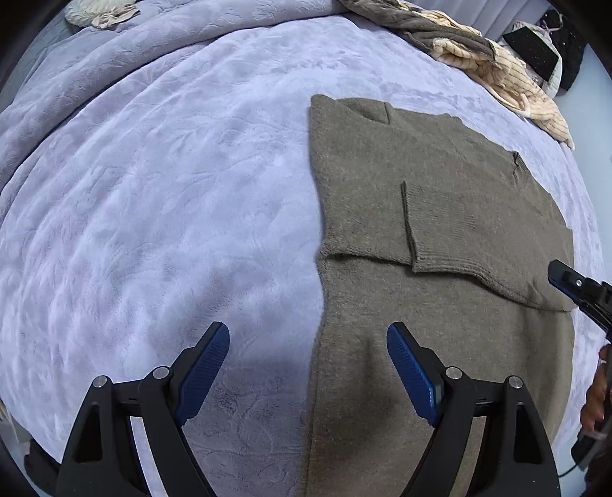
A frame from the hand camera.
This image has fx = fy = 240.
From the lens, the point at <305, 289> is about 14.9 centimetres away.
The depth at the point at <131, 378> is 11.2 centimetres.
The distance between the lens and the lilac bed located at <172, 190> is 15.4 centimetres.
The distance between the lens and the point at <506, 290> is 16.0 centimetres.
The distance between the camera and the point at <150, 187> comes out to 15.1 centimetres.
The range from the camera to the point at <306, 115> is 18.9 centimetres.
The camera sees the point at <192, 284> at a depth of 13.9 centimetres.
